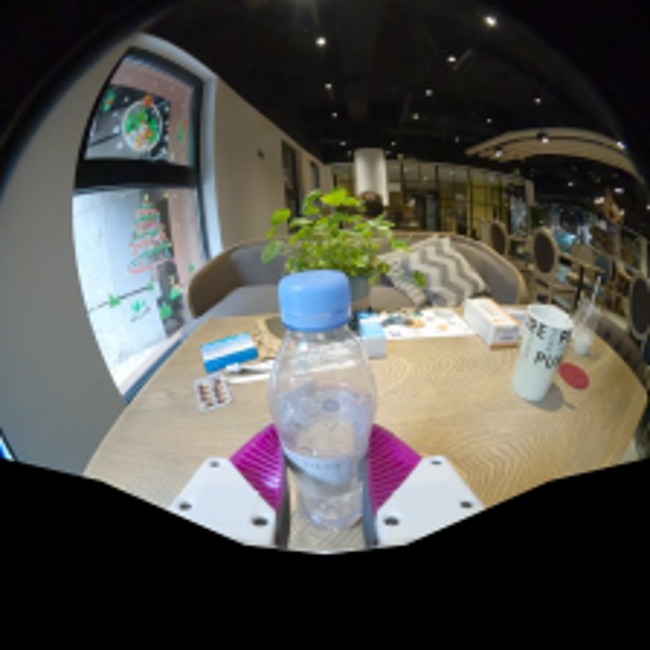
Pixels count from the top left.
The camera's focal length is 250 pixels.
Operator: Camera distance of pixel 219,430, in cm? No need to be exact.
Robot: It's 30 cm away.
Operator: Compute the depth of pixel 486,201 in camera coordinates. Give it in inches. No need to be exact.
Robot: I'd estimate 197 in.
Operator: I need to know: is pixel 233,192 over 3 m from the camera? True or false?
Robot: false
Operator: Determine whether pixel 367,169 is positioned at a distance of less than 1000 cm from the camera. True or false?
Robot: true
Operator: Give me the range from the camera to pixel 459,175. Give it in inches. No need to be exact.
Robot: 194 in from the camera.
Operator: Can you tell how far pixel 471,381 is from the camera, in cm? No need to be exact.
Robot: Pixel 471,381 sits about 35 cm away.
